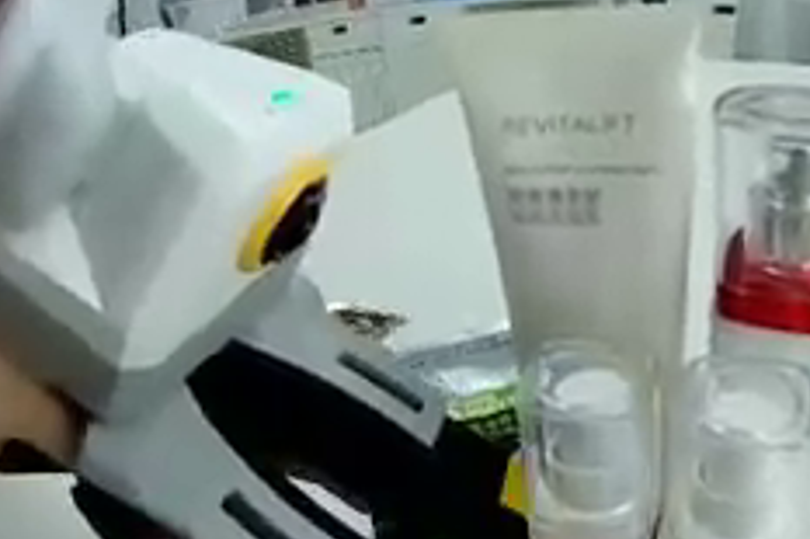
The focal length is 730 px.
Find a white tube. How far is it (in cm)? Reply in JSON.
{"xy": [585, 113], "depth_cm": 15.7}
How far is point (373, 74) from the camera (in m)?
2.68
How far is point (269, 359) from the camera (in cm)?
18.1
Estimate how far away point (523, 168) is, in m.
0.17
